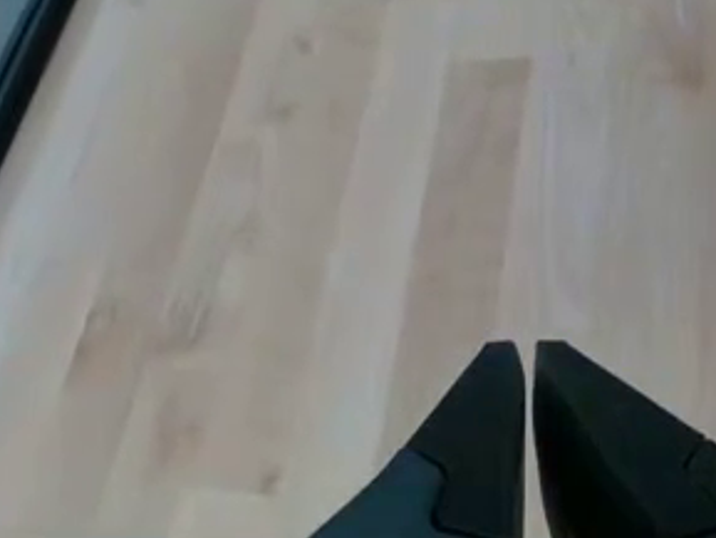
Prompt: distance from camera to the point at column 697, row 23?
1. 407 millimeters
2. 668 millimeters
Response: 1

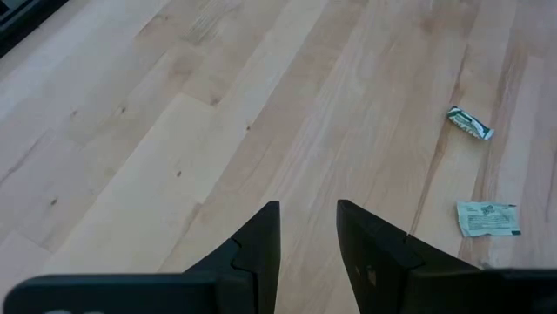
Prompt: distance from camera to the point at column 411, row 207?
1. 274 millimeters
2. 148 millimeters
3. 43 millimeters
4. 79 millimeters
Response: 1

